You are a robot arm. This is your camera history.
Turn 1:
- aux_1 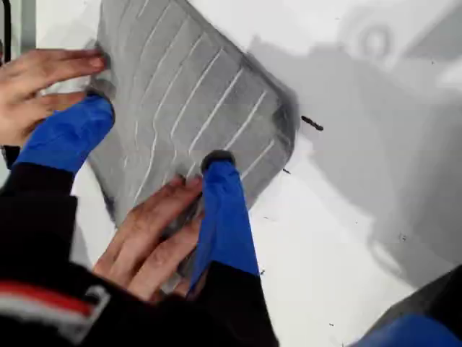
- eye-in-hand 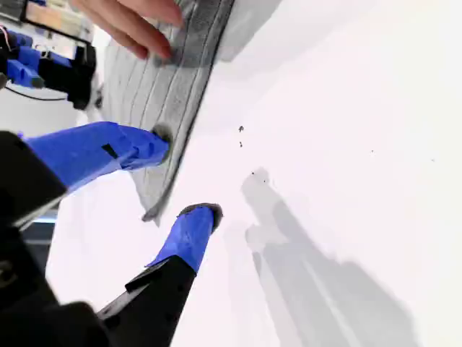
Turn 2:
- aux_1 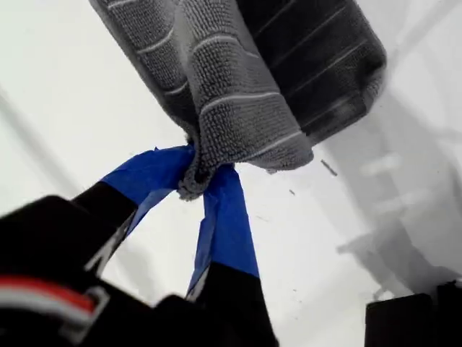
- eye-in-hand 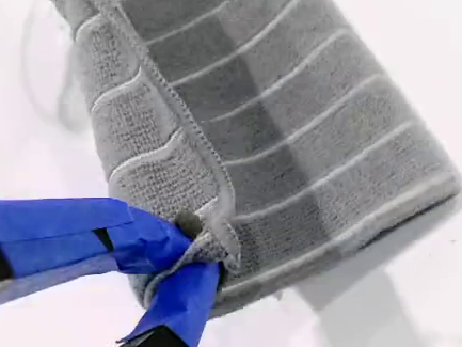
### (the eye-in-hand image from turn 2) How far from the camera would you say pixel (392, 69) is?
8.6 in

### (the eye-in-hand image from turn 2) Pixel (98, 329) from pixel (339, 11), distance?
9.2 in

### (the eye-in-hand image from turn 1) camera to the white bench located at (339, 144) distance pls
4.9 in

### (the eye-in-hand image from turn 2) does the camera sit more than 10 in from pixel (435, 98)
nope

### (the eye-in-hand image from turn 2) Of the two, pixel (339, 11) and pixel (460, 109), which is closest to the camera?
pixel (460, 109)

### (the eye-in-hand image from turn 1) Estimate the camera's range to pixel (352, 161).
4.7 in

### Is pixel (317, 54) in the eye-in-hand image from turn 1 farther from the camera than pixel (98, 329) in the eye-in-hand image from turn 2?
nope

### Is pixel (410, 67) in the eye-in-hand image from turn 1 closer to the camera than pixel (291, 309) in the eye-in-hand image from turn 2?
yep

